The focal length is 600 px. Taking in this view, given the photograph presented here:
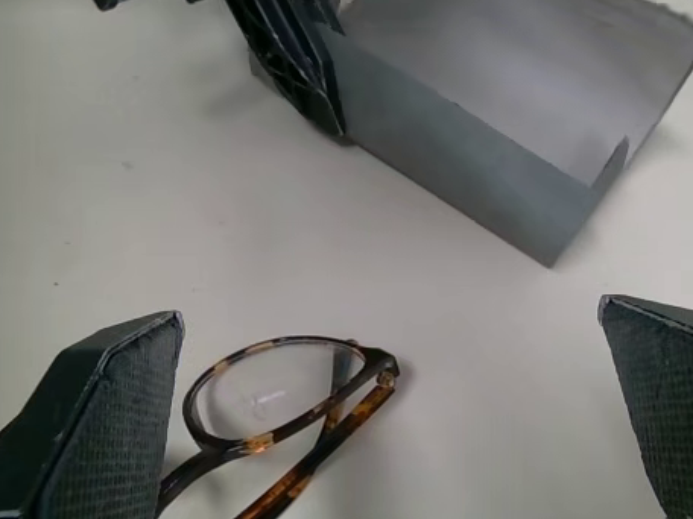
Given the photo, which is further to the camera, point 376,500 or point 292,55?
point 292,55

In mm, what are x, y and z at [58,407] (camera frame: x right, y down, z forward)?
(-32, 16, 64)

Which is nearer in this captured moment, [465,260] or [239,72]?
[465,260]

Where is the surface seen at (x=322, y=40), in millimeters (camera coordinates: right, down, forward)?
(-9, -85, 236)

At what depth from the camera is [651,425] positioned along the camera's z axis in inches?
3.41

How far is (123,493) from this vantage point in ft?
0.237

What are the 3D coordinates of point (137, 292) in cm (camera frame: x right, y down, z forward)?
(-6.9, 1.1, 19.7)

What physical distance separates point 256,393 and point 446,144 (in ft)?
0.377

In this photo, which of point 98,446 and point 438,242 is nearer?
point 98,446

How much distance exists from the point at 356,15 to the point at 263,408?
0.193m

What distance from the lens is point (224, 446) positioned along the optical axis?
0.532ft

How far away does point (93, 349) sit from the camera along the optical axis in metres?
0.074

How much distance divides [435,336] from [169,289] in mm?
90

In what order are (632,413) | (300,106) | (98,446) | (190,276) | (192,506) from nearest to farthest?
(98,446)
(632,413)
(192,506)
(190,276)
(300,106)

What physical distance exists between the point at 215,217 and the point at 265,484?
101mm

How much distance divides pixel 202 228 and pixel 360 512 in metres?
0.113

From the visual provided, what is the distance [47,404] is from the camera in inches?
2.55

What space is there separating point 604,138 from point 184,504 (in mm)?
225

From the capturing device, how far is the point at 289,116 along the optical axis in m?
0.262

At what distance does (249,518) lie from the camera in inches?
6.06

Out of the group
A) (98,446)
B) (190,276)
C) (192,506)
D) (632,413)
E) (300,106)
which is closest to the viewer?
(98,446)

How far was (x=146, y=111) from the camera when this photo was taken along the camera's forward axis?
9.93 inches

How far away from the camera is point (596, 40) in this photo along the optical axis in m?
0.258
